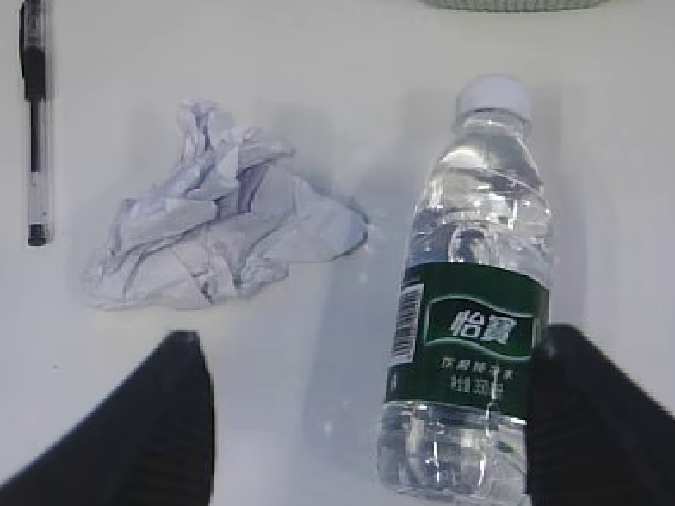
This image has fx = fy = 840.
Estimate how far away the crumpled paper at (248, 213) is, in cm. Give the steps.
Actual span ≈ 8.6 cm
Edges: (188, 309), (290, 148)
Span in pixels = √((290 − 188)² + (309 − 148)²) = 191 px
Depth = focal length × actual span ÷ span in pixels = 840 × 8.6 ÷ 191 = 37.8 cm
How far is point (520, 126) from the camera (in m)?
0.368
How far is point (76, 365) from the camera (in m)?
0.388
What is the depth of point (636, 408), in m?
0.093
